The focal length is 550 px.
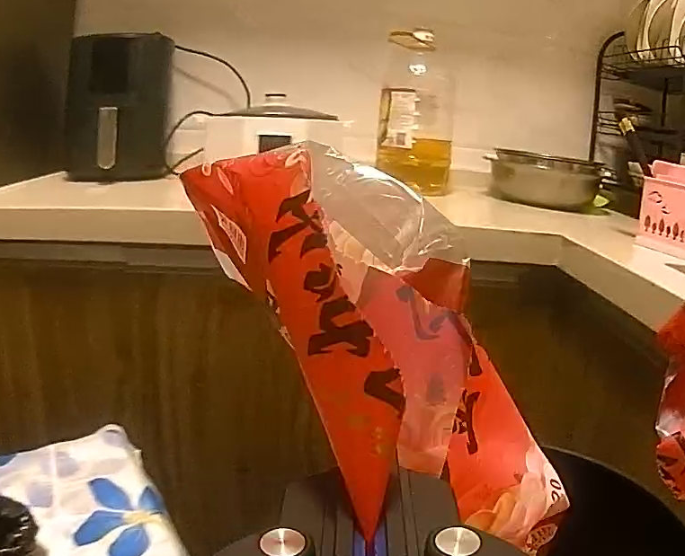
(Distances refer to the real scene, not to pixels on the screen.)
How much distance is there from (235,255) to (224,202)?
0.036 feet

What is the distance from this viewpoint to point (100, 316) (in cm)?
78.9

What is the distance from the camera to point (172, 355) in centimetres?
81.2

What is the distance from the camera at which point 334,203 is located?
0.460 ft

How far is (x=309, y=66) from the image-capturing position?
123.3 centimetres

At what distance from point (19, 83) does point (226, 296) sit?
2.192ft

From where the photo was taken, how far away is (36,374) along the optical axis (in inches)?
31.81

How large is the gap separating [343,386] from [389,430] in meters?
0.011

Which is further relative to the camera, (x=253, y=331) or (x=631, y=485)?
(x=253, y=331)

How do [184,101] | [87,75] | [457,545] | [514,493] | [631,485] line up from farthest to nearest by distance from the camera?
[184,101]
[87,75]
[631,485]
[514,493]
[457,545]

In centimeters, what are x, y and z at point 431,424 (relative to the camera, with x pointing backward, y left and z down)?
(-12.3, -2.0, 3.3)

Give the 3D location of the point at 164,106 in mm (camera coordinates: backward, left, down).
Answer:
(-1078, 372, -358)

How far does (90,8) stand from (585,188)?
123.6 cm

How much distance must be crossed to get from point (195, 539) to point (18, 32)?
1.042m

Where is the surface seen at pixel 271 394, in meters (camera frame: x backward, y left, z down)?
(-0.840, 0.111, 0.179)

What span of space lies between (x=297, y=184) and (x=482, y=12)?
132.9 centimetres

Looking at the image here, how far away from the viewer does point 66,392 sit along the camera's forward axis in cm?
81.9

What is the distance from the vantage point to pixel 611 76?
1.249 meters

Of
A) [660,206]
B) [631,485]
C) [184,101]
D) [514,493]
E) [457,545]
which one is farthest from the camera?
[184,101]

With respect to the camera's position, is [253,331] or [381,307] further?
[253,331]

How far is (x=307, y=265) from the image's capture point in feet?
0.328

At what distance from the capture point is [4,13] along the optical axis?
0.824 m

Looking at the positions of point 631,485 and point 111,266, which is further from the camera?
point 111,266
